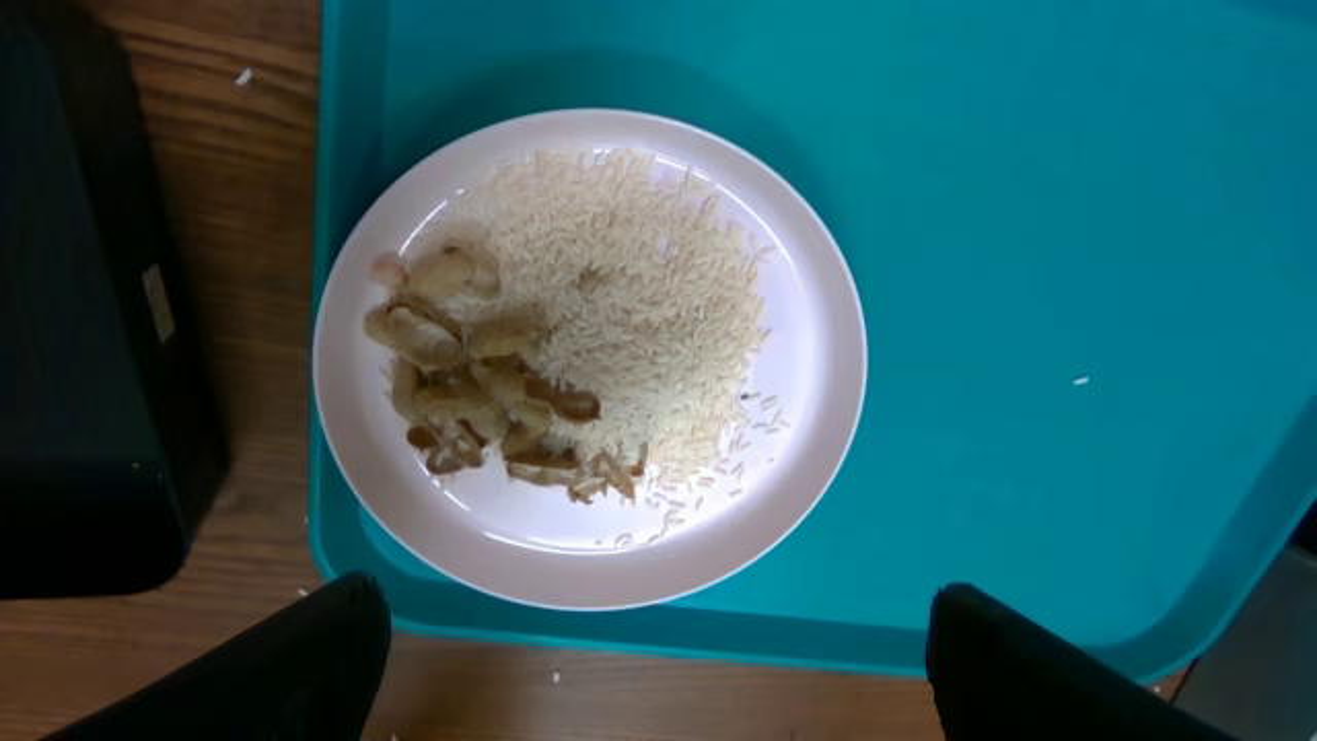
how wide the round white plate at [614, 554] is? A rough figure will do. I'd estimate 18 cm.
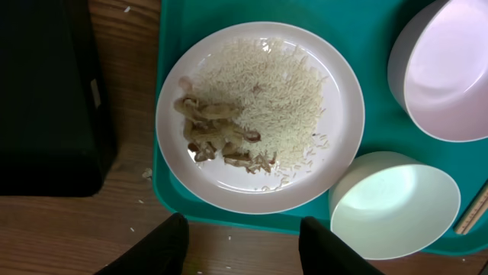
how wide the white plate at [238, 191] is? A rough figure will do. I'd estimate 18 cm.
